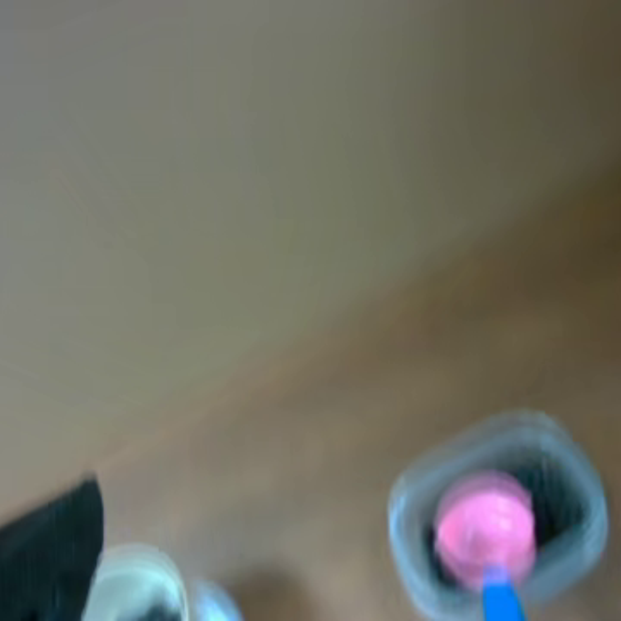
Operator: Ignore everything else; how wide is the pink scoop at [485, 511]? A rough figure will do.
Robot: It's about 7 centimeters across.
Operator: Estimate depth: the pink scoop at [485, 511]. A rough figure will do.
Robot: 44 centimeters, roughly.
